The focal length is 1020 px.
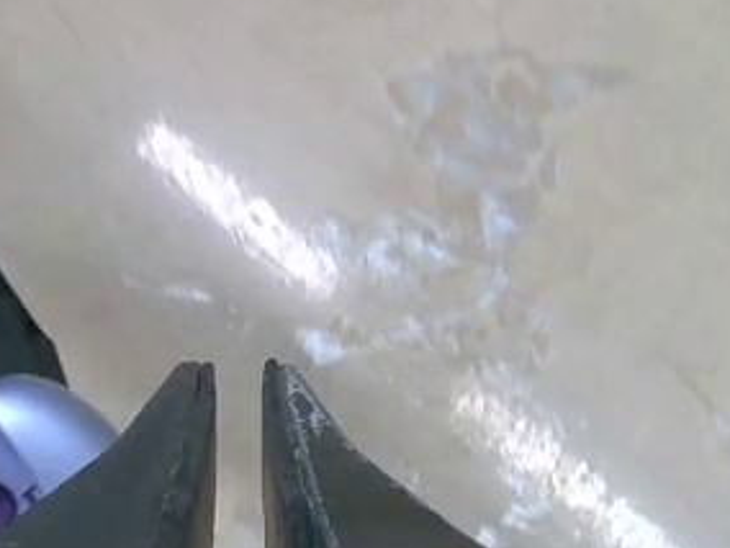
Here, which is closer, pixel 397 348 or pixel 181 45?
pixel 397 348

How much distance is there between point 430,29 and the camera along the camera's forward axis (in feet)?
1.692

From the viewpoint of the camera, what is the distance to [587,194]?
0.487 meters

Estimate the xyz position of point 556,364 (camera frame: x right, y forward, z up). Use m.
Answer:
(0.084, 0.466, -0.040)

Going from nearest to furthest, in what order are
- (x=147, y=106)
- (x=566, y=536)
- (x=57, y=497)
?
(x=57, y=497) < (x=566, y=536) < (x=147, y=106)

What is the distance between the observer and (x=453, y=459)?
1.496ft

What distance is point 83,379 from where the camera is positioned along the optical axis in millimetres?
470

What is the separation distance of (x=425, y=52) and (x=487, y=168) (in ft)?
0.226

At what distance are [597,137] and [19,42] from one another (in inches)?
11.93

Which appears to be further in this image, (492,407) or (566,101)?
(566,101)

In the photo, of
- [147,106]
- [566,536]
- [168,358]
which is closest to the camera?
[566,536]

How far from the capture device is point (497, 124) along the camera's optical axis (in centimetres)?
49.9

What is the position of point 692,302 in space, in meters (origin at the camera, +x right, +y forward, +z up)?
(0.145, 0.471, -0.012)

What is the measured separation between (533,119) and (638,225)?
7.0 cm

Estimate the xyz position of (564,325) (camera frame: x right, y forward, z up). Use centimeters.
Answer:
(8.9, 47.0, -2.3)

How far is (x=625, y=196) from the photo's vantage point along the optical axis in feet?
1.595

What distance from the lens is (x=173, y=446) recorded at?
0.346 feet

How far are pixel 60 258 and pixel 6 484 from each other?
298 millimetres

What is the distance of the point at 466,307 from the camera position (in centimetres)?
47.5

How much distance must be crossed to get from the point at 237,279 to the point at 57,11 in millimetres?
185

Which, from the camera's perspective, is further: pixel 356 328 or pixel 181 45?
pixel 181 45

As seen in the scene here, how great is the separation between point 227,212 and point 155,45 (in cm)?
10.3

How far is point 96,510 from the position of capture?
0.087 meters
